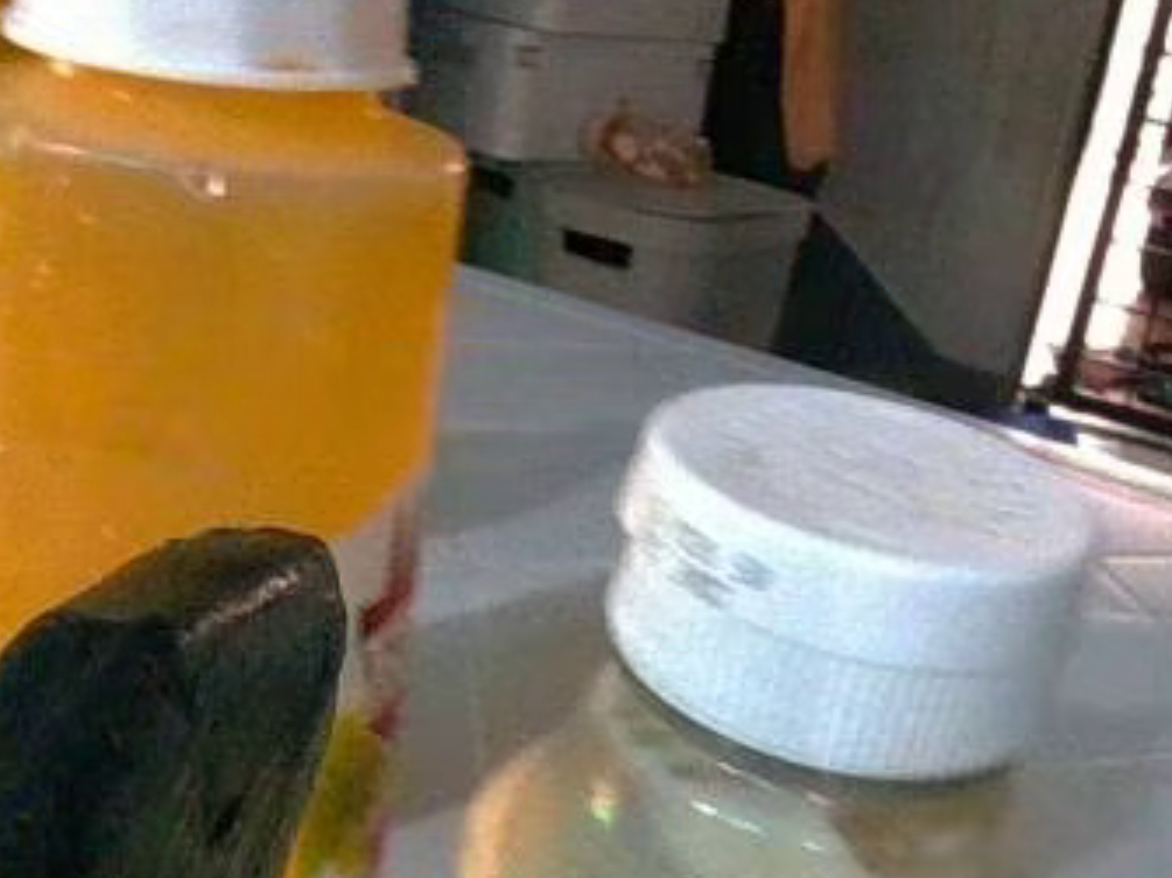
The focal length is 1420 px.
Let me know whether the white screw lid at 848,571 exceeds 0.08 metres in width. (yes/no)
no
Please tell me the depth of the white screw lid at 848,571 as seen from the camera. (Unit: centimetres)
10.5
